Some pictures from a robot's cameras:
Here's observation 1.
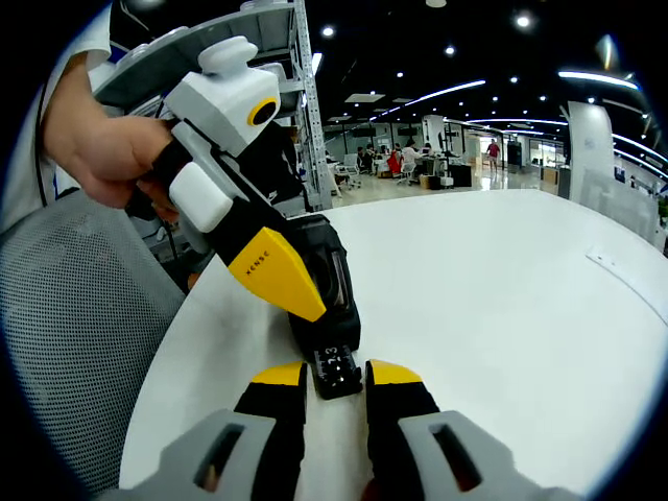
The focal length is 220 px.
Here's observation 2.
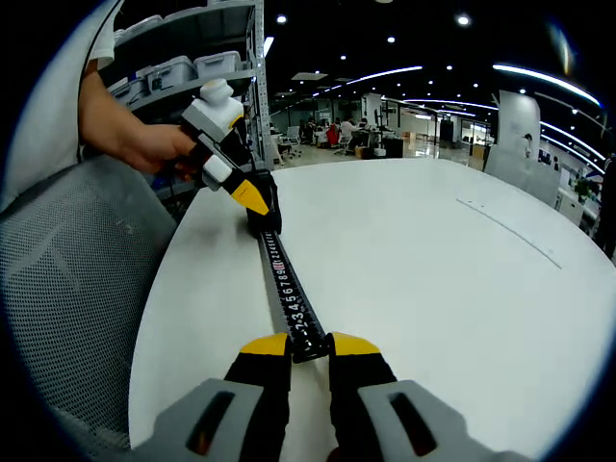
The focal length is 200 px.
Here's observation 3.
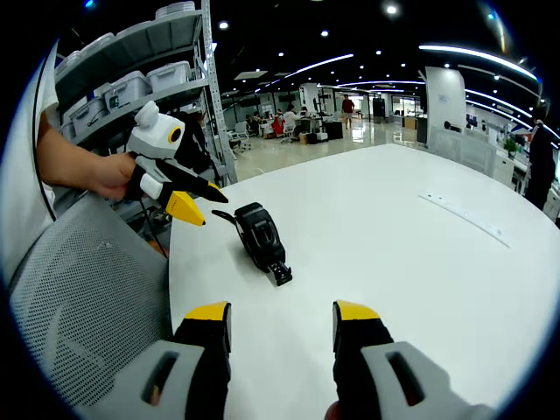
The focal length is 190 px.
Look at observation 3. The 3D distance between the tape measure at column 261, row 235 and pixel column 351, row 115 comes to 616.4 cm.
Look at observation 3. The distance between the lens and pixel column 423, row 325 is 13.9 cm.
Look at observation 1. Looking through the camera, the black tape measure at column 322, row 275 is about 12.6 cm away.
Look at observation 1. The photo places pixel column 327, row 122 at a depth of 534.2 cm.
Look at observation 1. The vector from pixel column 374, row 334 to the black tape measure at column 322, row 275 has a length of 6.5 cm.
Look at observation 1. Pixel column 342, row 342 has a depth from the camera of 13.2 cm.
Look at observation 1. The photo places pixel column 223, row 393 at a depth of 11.5 cm.
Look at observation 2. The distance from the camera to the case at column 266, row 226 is 26.6 cm.
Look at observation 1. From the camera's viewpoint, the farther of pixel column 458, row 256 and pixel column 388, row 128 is pixel column 388, row 128.
